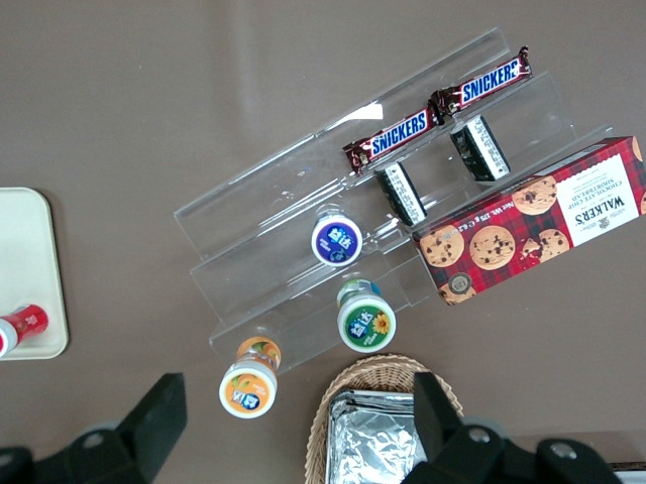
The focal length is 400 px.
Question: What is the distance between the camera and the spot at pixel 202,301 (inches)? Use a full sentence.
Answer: As far as I can tell, the spot at pixel 202,301 is 23.6 inches from the camera.

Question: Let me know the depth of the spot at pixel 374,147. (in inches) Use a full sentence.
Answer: The depth of the spot at pixel 374,147 is 17.8 inches.

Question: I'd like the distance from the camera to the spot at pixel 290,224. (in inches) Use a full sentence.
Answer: The picture puts the spot at pixel 290,224 at a depth of 22.5 inches.

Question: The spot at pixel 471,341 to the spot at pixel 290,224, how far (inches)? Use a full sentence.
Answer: The spot at pixel 471,341 and the spot at pixel 290,224 are 12.9 inches apart.

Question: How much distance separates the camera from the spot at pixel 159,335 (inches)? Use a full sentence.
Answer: The distance between the lens and the spot at pixel 159,335 is 23.9 inches.

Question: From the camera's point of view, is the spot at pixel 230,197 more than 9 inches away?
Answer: yes

